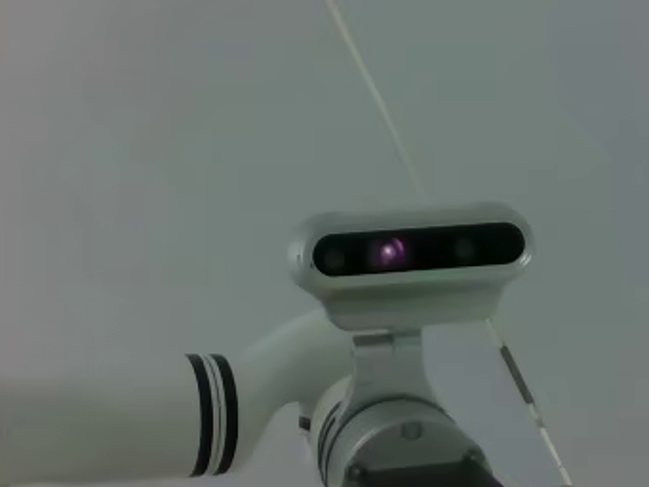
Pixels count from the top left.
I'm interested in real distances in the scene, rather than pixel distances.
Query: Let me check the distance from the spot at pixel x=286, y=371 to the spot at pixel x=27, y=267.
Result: About 284 mm.
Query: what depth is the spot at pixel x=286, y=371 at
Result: About 559 mm.
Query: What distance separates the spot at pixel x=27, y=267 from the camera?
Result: About 776 mm.
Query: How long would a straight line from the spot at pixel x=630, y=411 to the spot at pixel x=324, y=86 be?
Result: About 309 mm.
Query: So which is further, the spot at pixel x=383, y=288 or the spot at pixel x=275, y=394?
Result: The spot at pixel x=275, y=394.
